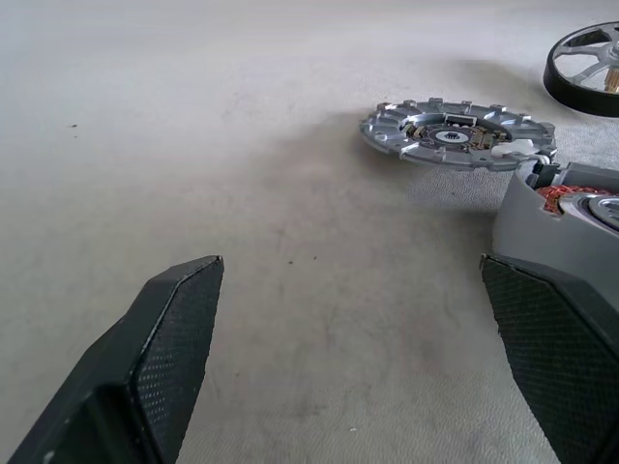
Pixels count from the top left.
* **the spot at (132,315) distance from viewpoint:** 2.7 inches.
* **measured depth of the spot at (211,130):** 8.7 inches.
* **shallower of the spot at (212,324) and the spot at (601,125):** The spot at (212,324).
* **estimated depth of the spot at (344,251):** 5.9 inches.
